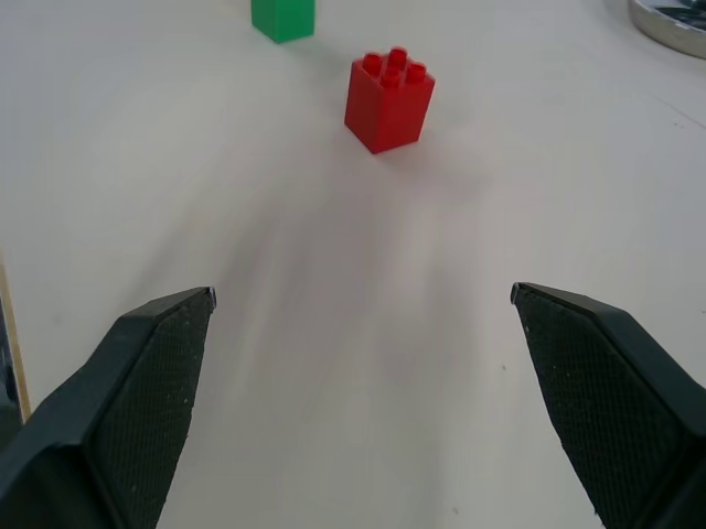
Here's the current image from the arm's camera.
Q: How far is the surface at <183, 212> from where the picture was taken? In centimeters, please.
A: Somewhere near 19.3 cm.
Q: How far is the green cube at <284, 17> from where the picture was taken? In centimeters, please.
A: Somewhere near 28.0 cm.
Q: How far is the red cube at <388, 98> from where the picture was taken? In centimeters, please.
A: Somewhere near 20.8 cm.
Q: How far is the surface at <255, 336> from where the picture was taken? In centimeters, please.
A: Somewhere near 16.0 cm.
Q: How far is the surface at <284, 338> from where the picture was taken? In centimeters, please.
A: Somewhere near 16.0 cm.
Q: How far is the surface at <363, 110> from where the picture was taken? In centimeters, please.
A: Somewhere near 22.6 cm.
